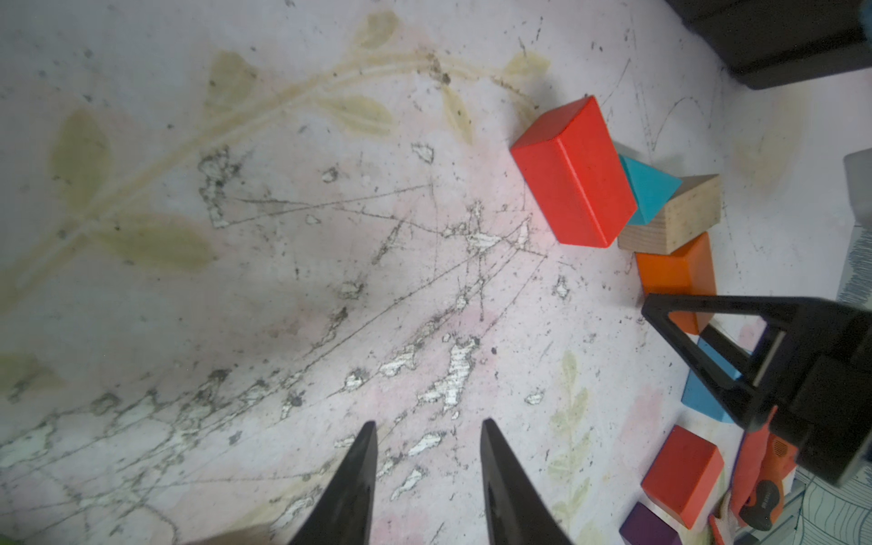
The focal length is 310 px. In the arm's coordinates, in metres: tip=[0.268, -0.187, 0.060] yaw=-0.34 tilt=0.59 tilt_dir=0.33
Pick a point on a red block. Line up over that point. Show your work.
Red block: at (564, 154)
Where the gripper would land: (382, 376)
Offset right in the image ~ 0.070 m
Offset up in the image ~ 0.090 m
Image right, in the arm's axes = (cos(yaw), sin(yaw)) = (cos(-0.34), sin(-0.34)) = (0.943, -0.333)
Image up, in the arm's axes = (-sin(yaw), cos(yaw)) = (0.333, 0.943)
Move = offset right * image right + offset up * image up = 0.070 * (0.943, -0.333) + 0.090 * (0.333, 0.943) = (0.096, 0.062) m
Goal = tip + move = (0.268, -0.187) + (0.096, 0.062) = (0.364, -0.125) m
Distance to move = sqrt(0.096**2 + 0.062**2) = 0.114 m
Lined up to begin with (within 0.02 m)? 0.114 >= 0.02, so no
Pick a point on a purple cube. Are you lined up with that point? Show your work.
Purple cube: at (646, 523)
Where the gripper would land: (382, 376)
Offset right in the image ~ 0.212 m
Offset up in the image ~ -0.159 m
Image right, in the arm's axes = (cos(yaw), sin(yaw)) = (cos(-0.34), sin(-0.34)) = (0.943, -0.333)
Image up, in the arm's axes = (-sin(yaw), cos(yaw)) = (0.333, 0.943)
Move = offset right * image right + offset up * image up = 0.212 * (0.943, -0.333) + (-0.159) * (0.333, 0.943) = (0.147, -0.221) m
Goal = tip + move = (0.268, -0.187) + (0.147, -0.221) = (0.415, -0.408) m
Distance to move = sqrt(0.147**2 + (-0.221)**2) = 0.265 m
Lined up (within 0.02 m)? 0.265 >= 0.02, so no
